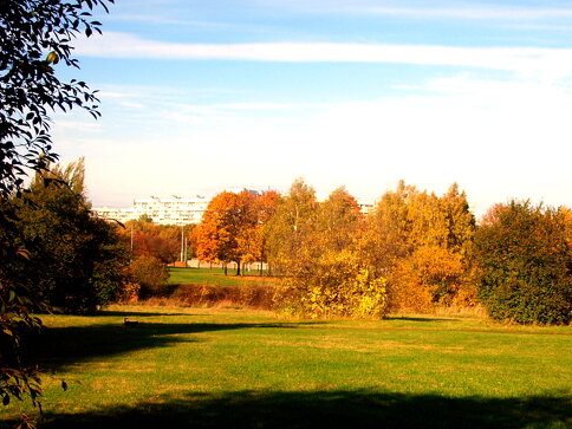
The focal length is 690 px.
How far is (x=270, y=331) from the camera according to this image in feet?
86.6

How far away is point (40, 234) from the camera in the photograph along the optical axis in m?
31.3

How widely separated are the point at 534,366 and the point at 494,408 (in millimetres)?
6102

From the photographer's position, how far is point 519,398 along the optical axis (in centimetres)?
1252

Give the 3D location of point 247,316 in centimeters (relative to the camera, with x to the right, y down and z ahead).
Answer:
(-199, 561, 3828)

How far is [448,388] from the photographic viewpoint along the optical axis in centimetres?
1370

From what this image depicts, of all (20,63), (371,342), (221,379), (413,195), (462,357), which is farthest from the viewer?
(413,195)

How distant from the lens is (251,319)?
34.9m

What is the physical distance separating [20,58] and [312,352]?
15430mm

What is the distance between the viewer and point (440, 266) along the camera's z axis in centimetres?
5084

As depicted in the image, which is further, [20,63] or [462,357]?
[462,357]

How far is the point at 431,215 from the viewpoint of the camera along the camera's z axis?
174 ft

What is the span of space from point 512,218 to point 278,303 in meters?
12.9

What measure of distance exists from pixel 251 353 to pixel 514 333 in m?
13.1

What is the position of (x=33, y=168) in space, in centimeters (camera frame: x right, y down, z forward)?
(-170, -29, 522)

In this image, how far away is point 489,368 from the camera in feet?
54.8

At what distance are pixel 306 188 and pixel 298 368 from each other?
161 feet

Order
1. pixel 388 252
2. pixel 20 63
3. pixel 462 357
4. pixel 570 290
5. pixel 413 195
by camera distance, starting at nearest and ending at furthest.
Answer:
pixel 20 63
pixel 462 357
pixel 570 290
pixel 388 252
pixel 413 195

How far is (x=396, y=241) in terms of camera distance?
4918 cm

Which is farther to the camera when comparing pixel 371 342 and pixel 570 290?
pixel 570 290

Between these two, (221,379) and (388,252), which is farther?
(388,252)

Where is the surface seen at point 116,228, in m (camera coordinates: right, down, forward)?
(-9.60, 0.98, 42.76)

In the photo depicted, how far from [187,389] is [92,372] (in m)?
3.02
